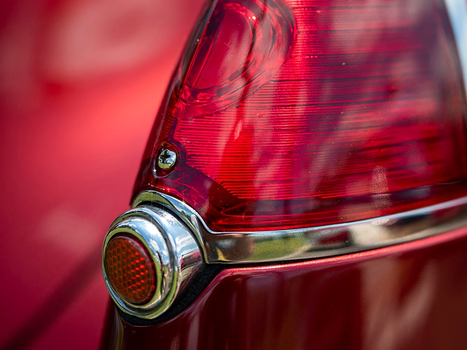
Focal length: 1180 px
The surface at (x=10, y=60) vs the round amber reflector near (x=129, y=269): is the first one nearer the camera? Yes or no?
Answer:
No.
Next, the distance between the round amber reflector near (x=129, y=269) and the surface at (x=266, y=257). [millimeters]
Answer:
Roughly 54mm.
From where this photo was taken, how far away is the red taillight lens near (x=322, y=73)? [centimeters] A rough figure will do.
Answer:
Roughly 47cm.
